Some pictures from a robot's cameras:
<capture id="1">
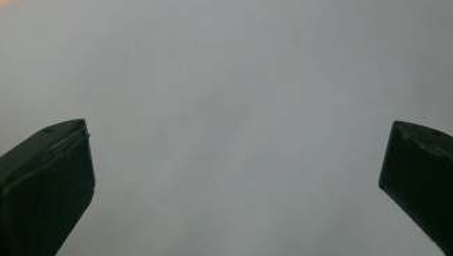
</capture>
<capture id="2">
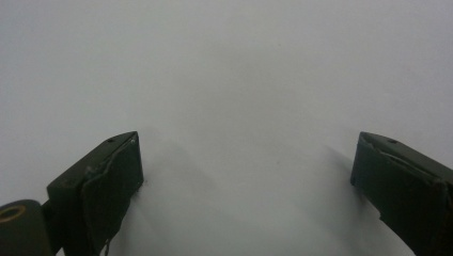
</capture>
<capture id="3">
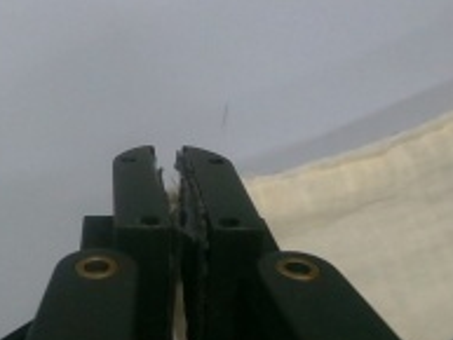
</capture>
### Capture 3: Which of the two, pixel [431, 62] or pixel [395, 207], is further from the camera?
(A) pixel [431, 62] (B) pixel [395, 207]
A

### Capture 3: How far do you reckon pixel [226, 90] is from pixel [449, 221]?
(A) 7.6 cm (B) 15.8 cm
A

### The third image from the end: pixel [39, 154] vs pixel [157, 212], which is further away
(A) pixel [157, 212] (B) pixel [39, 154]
A

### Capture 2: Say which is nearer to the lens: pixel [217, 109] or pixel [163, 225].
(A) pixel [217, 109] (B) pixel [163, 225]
B

